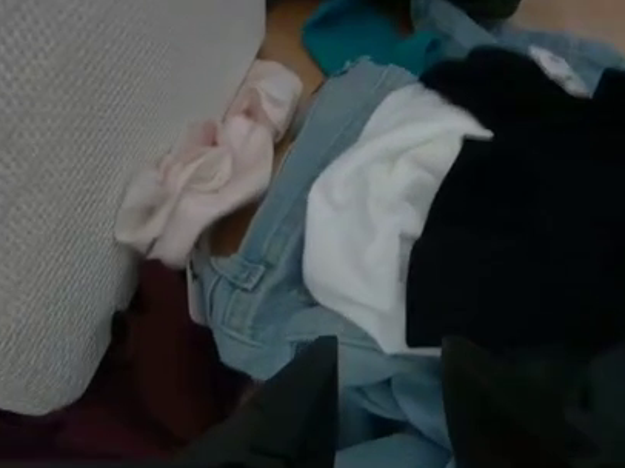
Q: Would lifting the white bin at 5,179 straight up in the picture leave it on the right side of the image?
A: no
Q: Taking min over x of the image's centre point and the white bin at 5,179, which would be picked, the centre or the object?
A: the object
